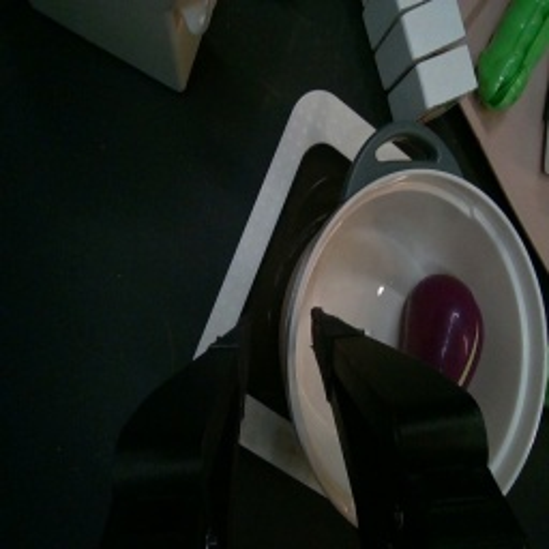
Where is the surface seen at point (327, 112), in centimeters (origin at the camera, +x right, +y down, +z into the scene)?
(2.8, -6.7, 18.2)

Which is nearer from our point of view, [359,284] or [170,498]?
[170,498]

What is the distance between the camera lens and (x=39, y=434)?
19.1cm

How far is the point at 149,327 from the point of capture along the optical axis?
0.199 meters

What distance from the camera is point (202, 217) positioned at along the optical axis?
203 millimetres

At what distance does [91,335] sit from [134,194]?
0.067 m

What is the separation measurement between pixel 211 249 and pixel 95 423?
10.2 centimetres

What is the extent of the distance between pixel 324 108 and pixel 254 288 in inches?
3.26

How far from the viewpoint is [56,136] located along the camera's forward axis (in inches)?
7.52

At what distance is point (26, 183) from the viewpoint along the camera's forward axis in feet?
0.621

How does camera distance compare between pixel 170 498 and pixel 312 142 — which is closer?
pixel 170 498

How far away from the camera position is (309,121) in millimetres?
181

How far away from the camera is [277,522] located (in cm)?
21.3

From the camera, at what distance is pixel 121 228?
196mm

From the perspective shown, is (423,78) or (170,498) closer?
(170,498)

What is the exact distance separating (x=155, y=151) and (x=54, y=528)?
175mm

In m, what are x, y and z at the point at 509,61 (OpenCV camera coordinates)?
(0.145, -0.101, 0.207)

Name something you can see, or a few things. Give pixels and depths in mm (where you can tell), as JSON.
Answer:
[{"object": "eggplant", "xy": [447, 322], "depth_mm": 162}, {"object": "white bowl", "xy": [376, 247]}]
